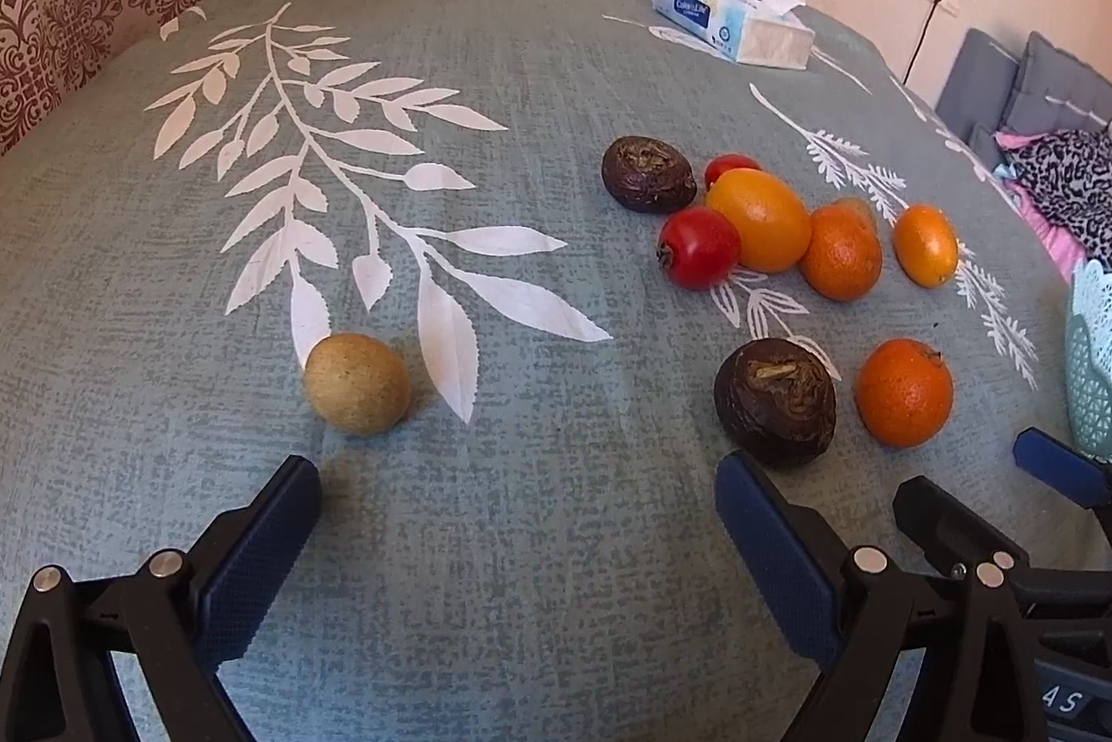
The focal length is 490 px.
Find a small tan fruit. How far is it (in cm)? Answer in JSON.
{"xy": [355, 380], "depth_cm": 11.2}
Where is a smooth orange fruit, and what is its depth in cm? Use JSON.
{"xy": [903, 383], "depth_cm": 12.4}
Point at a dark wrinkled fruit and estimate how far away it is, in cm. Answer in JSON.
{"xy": [773, 394], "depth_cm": 12.4}
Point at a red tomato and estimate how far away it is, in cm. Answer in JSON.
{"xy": [698, 249], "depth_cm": 15.7}
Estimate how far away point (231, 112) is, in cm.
21.6
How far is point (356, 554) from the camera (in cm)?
10.5
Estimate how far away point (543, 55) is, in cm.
27.7
